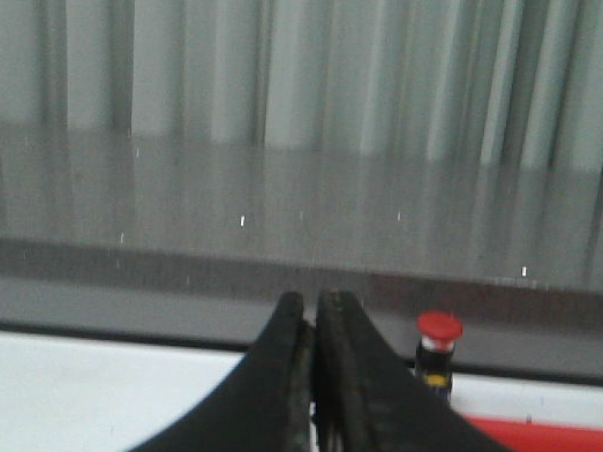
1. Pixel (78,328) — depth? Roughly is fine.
Approximately 59 cm
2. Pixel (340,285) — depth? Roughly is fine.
Approximately 54 cm
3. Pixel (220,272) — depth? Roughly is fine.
Approximately 55 cm
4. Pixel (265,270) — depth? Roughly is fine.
Approximately 55 cm
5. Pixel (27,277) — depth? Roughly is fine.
Approximately 57 cm
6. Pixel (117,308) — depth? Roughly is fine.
Approximately 58 cm
